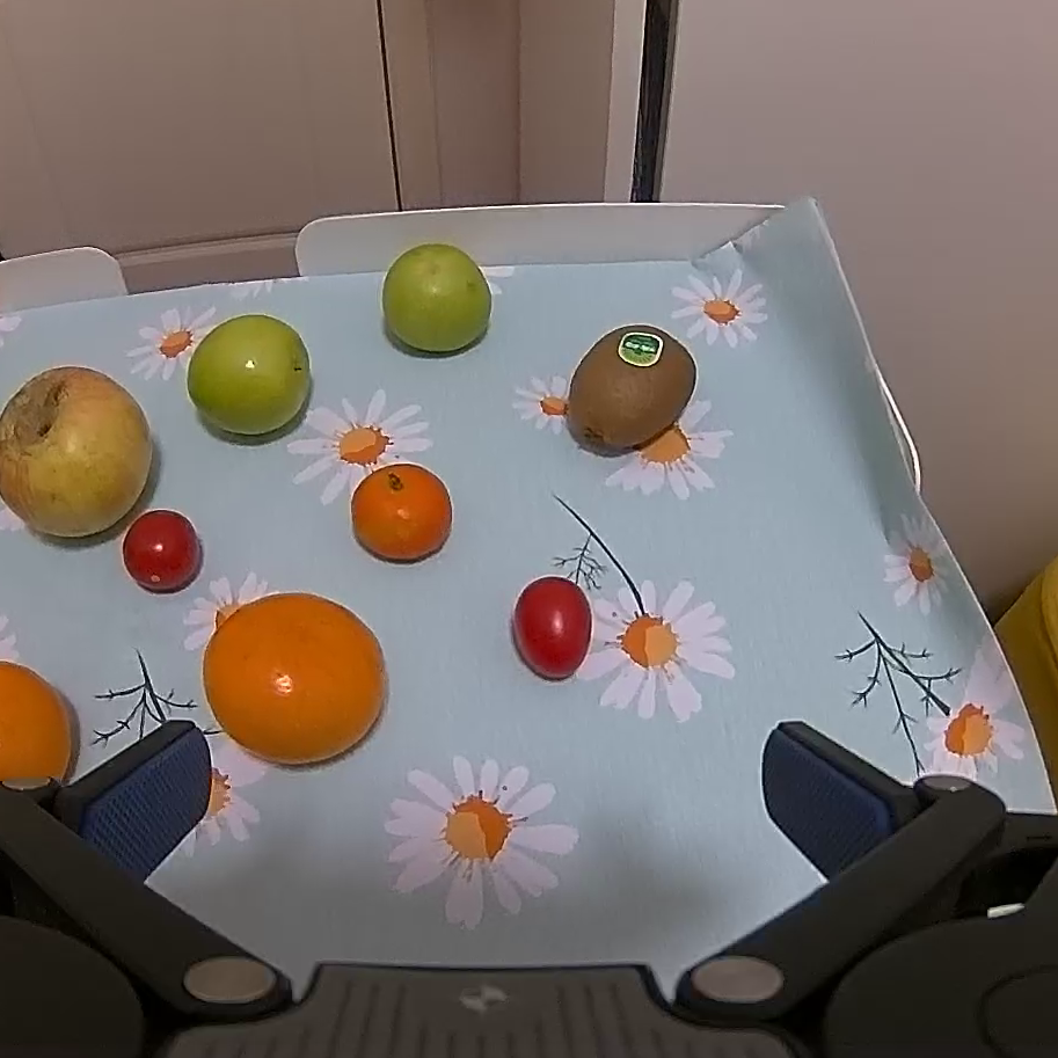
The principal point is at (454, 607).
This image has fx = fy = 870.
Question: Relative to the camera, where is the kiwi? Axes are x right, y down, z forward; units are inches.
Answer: [2.6, -2.3, 14.2]

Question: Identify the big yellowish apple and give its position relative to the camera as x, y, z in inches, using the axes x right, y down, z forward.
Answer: [-6.4, -1.2, 12.5]

